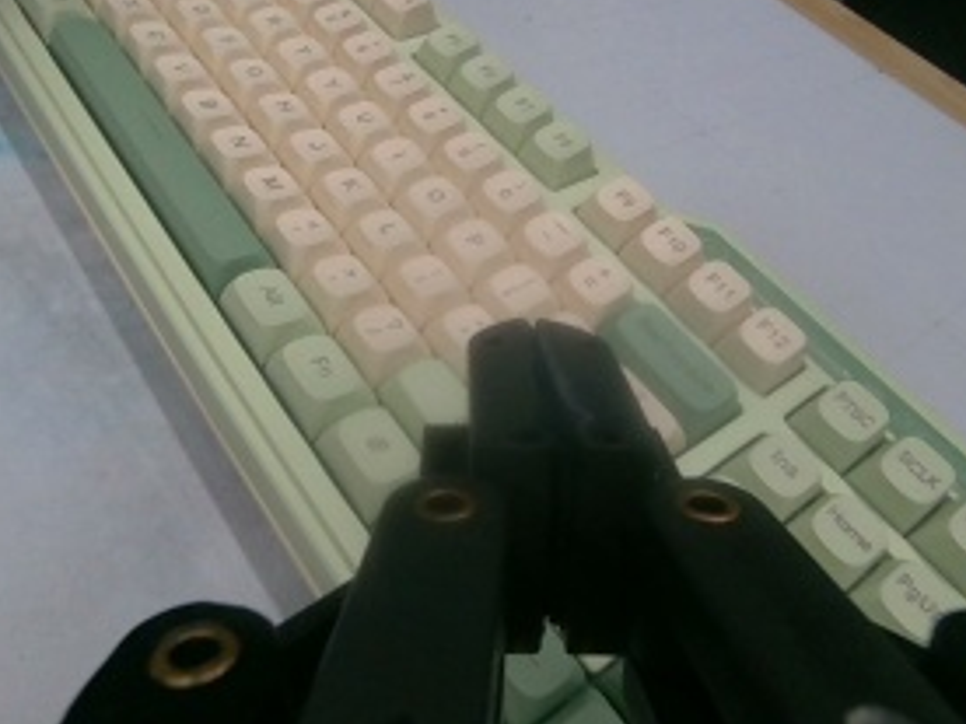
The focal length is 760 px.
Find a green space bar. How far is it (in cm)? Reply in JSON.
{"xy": [218, 243], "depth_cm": 18.8}
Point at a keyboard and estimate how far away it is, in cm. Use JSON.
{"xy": [351, 197], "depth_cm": 20.5}
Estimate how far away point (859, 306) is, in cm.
27.3
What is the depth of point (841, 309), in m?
0.270
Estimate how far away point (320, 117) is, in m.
0.231
